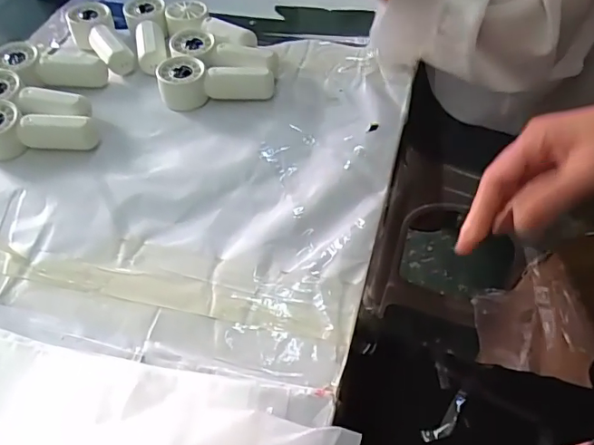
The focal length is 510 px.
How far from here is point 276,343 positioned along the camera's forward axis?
1.123 feet

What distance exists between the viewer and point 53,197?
0.427 meters

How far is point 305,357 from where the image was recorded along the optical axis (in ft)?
1.099

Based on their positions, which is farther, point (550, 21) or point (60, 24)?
point (60, 24)

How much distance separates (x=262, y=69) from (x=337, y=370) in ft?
0.992

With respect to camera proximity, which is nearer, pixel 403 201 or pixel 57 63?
pixel 57 63

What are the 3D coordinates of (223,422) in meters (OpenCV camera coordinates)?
(-0.041, 0.111, 0.283)

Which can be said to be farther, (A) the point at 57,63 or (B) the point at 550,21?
(A) the point at 57,63

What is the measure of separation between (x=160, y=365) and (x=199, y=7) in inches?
15.94

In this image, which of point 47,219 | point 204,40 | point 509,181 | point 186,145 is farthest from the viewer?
point 204,40

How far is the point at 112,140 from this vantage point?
0.477 meters

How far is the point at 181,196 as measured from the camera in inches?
16.84

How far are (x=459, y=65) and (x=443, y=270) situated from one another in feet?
2.813

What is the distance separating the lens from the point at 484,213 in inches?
15.07

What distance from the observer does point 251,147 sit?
45.9cm

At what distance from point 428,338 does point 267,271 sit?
31.84 inches

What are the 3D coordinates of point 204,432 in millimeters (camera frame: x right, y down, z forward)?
(-51, 115, 278)

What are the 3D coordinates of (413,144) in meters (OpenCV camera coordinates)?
(0.191, -0.127, 0.831)

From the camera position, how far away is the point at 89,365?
1.089 feet

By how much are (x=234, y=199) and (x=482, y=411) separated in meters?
0.280

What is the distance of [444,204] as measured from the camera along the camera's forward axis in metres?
0.860

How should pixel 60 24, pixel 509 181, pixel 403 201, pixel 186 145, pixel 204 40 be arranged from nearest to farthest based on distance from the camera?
pixel 509 181
pixel 186 145
pixel 204 40
pixel 60 24
pixel 403 201

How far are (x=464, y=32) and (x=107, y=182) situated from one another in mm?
341
